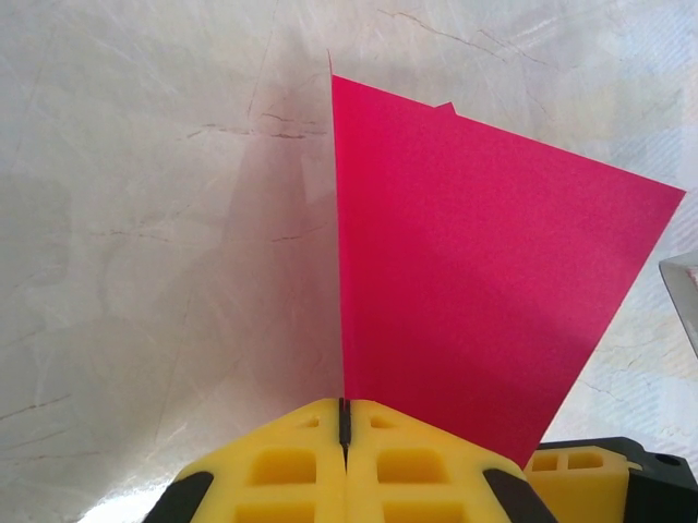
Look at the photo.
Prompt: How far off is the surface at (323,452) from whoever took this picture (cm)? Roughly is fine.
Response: 7 cm

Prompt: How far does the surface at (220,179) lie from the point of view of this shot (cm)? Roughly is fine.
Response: 10 cm

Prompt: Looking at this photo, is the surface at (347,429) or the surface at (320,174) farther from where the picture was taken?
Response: the surface at (320,174)

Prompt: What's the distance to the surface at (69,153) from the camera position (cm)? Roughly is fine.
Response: 8 cm

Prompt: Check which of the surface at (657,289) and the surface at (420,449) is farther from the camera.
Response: the surface at (657,289)

